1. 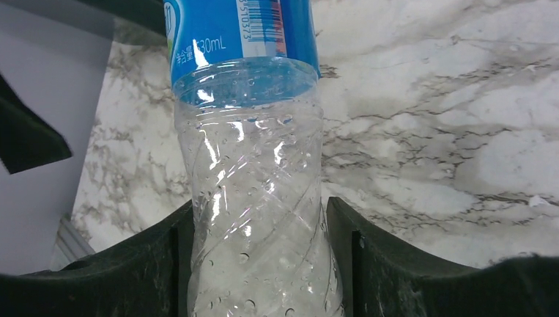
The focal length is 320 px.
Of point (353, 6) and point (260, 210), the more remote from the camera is point (353, 6).
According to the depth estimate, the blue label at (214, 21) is 10.1 centimetres from the camera.
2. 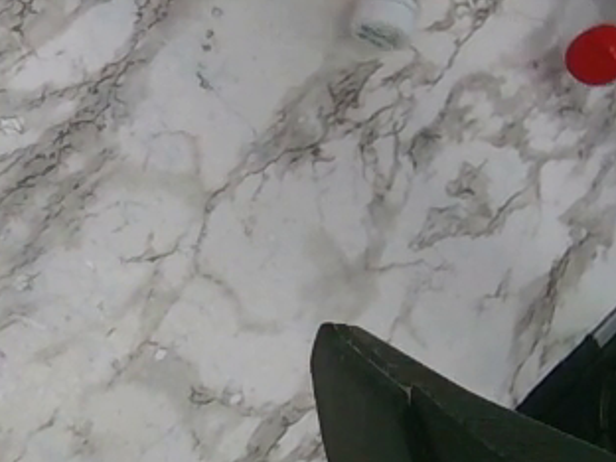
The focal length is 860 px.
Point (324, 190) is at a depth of 45.1 centimetres.
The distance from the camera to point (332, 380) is 14.4 centimetres.
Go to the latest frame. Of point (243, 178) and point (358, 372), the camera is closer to point (358, 372).
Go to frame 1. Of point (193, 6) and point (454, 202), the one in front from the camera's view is point (193, 6).
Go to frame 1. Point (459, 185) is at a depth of 23.6 centimetres.
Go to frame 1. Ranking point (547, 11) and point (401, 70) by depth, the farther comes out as point (401, 70).
